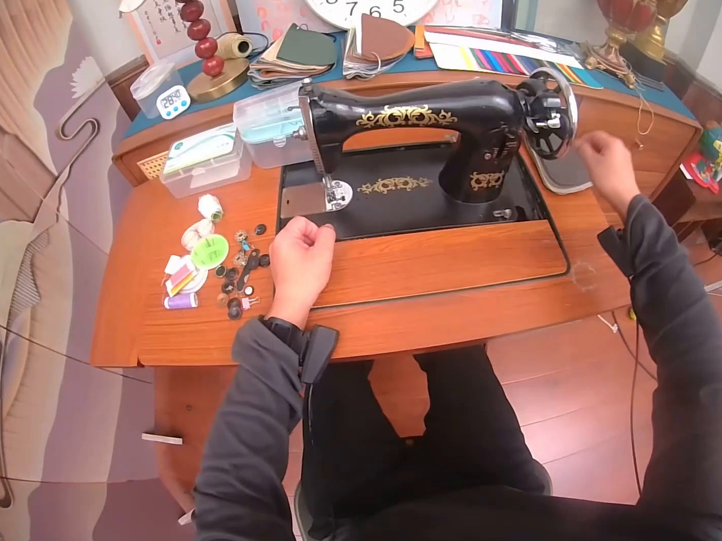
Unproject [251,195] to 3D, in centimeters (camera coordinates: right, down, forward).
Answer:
(-18.6, -12.8, 50.3)

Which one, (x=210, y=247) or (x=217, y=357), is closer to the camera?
(x=217, y=357)

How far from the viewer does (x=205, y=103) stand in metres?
0.513

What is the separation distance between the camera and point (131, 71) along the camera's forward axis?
2.104 ft

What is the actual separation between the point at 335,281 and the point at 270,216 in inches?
6.29

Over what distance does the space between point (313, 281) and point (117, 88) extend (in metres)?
1.015

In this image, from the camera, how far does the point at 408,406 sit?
99.8cm

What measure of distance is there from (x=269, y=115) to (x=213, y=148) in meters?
0.120

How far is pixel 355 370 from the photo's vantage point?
580mm

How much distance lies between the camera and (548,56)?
49.2cm

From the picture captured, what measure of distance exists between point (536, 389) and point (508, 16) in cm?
119.0

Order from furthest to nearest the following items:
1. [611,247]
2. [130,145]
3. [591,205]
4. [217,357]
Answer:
[130,145]
[591,205]
[217,357]
[611,247]

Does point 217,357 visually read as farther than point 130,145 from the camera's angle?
No

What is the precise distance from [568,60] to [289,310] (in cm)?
78.7

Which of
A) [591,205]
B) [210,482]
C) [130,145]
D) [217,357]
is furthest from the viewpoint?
[130,145]

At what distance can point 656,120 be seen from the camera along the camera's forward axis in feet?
1.840

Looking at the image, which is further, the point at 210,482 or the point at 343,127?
the point at 343,127

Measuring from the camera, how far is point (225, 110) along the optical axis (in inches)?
20.30

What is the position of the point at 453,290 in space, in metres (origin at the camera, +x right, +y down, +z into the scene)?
(0.119, 0.025, 0.395)

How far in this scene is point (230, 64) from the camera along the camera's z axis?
53.7cm

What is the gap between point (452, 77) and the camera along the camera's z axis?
1.507 feet

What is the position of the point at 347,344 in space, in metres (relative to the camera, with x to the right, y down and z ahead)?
(-0.017, 0.089, 0.376)

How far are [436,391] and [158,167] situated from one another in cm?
76.0
